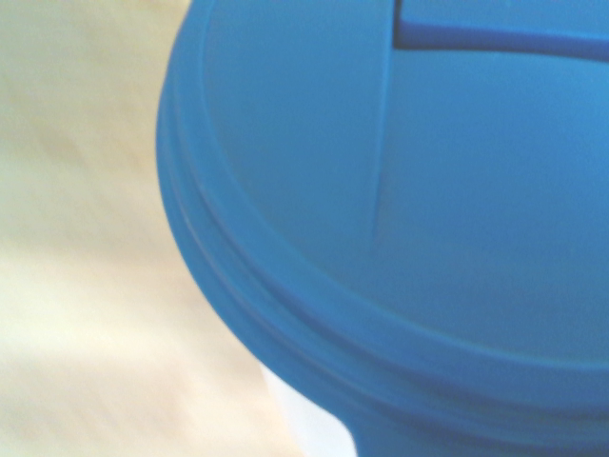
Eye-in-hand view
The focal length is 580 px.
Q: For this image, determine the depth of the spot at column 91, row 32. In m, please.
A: about 0.384 m
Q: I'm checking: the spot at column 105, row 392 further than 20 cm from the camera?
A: yep
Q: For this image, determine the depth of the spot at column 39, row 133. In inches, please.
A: about 14.4 in
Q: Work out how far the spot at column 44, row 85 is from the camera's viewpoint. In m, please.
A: about 0.373 m
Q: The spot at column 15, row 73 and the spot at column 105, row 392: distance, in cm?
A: about 20.9 cm
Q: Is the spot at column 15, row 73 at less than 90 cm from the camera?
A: yep
